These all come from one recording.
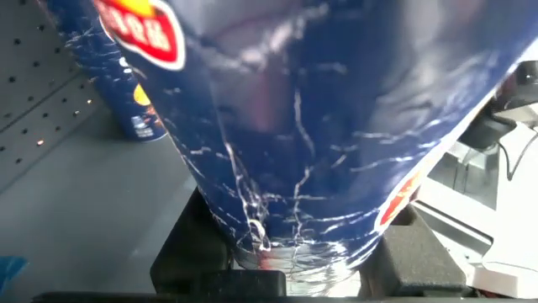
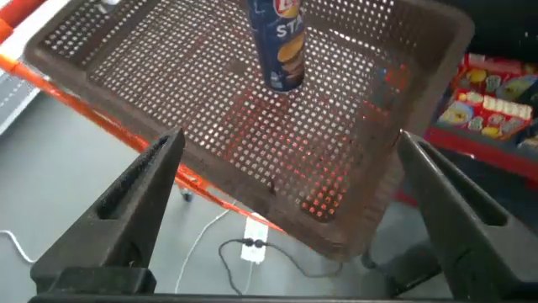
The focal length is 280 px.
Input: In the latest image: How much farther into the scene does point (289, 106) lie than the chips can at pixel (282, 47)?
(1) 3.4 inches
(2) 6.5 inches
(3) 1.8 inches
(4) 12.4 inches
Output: 1
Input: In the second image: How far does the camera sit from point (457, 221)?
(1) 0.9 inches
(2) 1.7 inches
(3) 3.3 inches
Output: 3
